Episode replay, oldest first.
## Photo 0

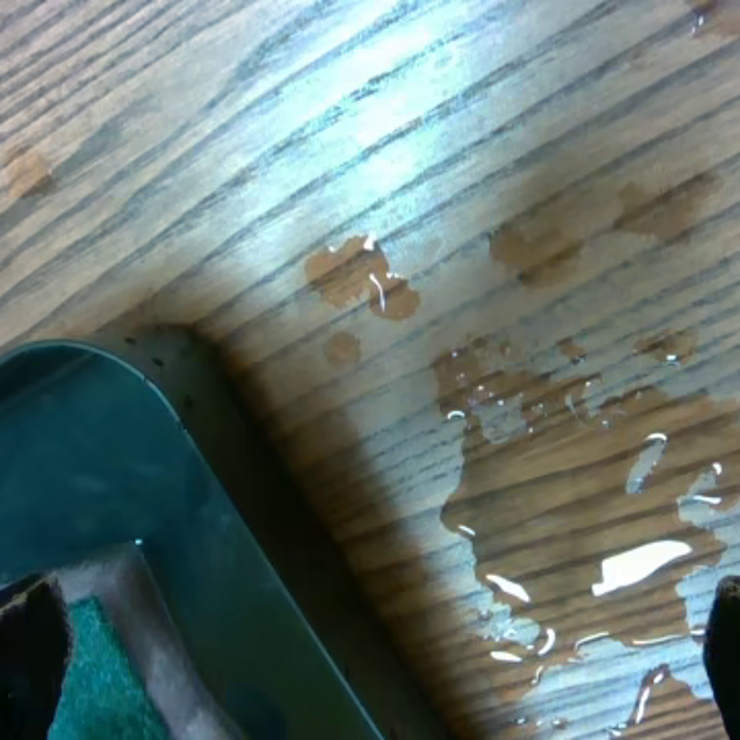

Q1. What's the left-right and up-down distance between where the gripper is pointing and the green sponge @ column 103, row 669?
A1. left by 0.072 m / down by 0.070 m

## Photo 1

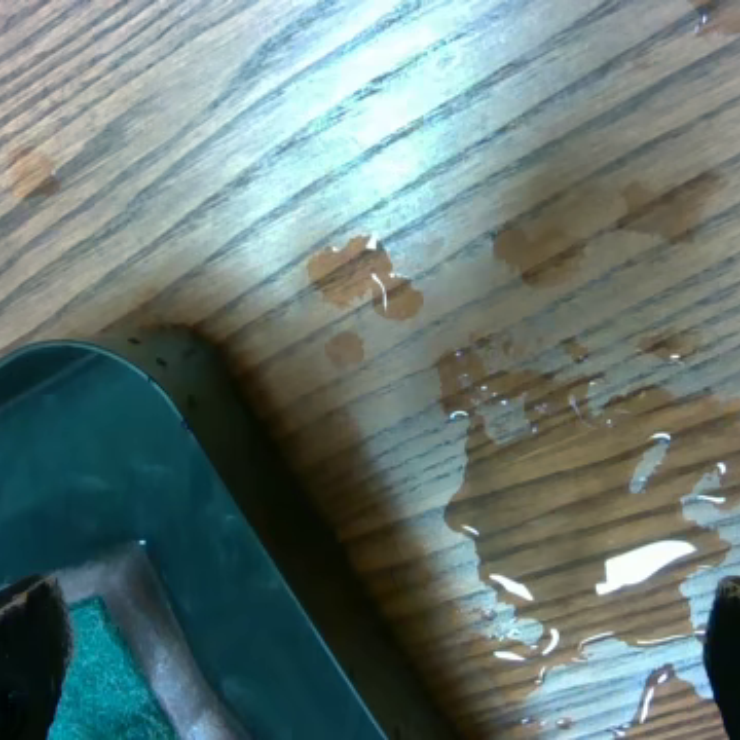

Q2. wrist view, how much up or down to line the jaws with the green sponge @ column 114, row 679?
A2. down by 0.074 m

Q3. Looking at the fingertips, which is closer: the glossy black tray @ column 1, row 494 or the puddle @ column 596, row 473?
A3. the puddle

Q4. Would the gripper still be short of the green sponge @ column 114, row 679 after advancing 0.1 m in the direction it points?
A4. no

